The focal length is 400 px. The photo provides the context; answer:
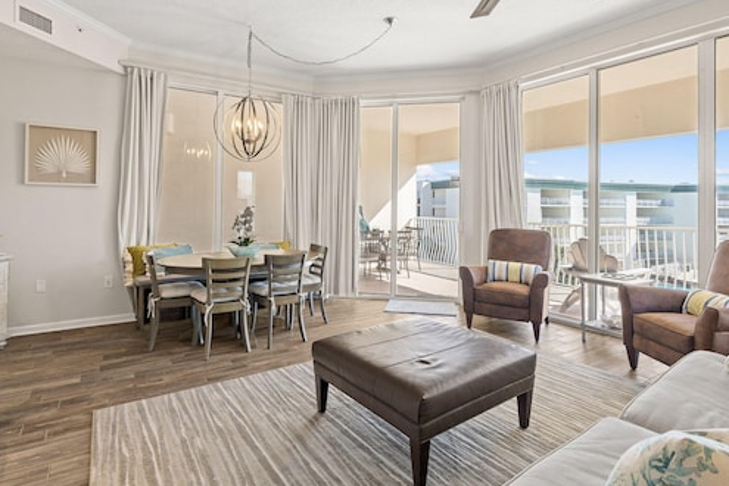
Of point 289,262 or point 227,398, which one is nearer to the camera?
point 227,398

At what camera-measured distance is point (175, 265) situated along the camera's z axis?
3329 mm

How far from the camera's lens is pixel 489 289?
3.91m

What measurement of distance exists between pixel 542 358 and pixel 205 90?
183 inches

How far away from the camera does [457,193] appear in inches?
225

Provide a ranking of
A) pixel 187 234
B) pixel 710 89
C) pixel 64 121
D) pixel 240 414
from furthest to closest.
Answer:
pixel 187 234, pixel 64 121, pixel 710 89, pixel 240 414

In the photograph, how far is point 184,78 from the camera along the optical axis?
4589mm

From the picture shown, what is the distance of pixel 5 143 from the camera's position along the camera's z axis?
12.3 feet

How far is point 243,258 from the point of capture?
10.8 ft

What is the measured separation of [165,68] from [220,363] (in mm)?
3359

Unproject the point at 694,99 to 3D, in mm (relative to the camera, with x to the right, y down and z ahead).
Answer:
(2962, -1299, 3521)

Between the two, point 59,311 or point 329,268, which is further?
point 329,268

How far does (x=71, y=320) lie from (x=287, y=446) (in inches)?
130

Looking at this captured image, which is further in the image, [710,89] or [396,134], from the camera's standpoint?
[396,134]

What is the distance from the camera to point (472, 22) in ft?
12.5

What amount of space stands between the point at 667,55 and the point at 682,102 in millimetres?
472

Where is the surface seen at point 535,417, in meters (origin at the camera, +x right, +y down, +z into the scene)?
(1.00, 1.01, 2.42)

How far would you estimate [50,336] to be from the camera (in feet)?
12.7

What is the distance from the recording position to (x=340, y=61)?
15.8 feet

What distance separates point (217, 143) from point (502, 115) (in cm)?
353

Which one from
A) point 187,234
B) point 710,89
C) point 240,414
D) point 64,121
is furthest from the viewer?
point 187,234

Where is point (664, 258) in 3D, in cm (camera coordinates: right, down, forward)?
(317, 15, 425)

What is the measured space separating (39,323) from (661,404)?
4.96 metres
